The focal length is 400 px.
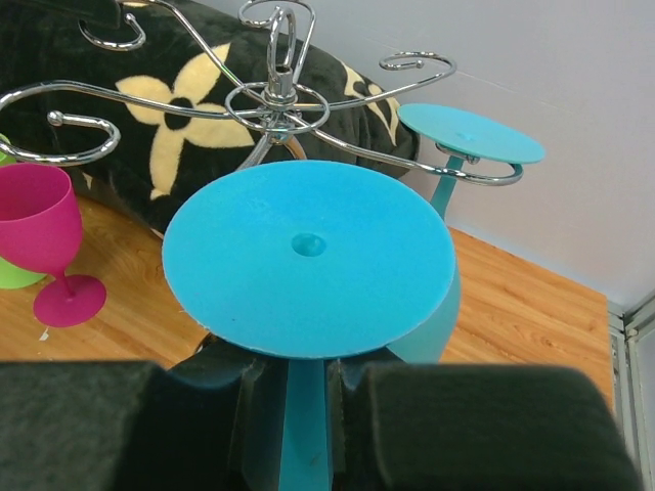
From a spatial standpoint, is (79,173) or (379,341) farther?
(79,173)

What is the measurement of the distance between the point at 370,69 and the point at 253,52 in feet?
0.75

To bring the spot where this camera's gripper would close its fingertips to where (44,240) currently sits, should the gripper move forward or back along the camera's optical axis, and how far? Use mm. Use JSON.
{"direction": "forward", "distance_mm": 206}

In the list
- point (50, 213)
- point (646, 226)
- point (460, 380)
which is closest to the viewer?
point (460, 380)

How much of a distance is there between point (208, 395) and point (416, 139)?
1.912 ft

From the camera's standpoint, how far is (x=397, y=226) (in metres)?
0.11

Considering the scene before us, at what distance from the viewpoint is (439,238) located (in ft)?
0.34

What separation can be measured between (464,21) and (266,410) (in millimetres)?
569

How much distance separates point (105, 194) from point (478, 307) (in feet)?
1.76

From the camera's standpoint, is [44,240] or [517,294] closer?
[44,240]

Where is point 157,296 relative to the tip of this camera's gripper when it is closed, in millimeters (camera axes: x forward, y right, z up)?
(343, -201, -47)

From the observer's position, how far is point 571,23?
0.46 meters

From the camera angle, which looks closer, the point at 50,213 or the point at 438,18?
the point at 50,213

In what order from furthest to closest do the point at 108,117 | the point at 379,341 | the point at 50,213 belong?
1. the point at 108,117
2. the point at 50,213
3. the point at 379,341

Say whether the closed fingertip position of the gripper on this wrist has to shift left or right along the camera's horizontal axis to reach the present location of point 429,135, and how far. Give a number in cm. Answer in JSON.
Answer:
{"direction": "right", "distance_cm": 5.5}

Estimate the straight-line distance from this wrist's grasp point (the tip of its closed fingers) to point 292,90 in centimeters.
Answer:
11.6

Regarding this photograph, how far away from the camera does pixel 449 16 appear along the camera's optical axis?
515 mm

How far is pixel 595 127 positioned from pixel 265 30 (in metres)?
0.44

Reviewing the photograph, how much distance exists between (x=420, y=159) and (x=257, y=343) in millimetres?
607

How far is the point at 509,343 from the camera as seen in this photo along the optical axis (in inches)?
21.05

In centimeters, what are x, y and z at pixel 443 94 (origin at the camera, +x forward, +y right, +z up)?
(57.6, 17.3, 21.6)

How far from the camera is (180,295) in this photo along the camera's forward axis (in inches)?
3.46

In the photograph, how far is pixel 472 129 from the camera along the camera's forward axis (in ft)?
0.68

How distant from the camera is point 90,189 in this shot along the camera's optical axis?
53.3 centimetres

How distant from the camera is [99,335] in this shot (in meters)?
0.44

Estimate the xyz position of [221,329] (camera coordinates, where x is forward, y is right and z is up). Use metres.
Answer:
(0.083, -0.021, -0.018)

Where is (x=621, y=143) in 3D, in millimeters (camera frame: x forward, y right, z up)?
(511, 386, 129)
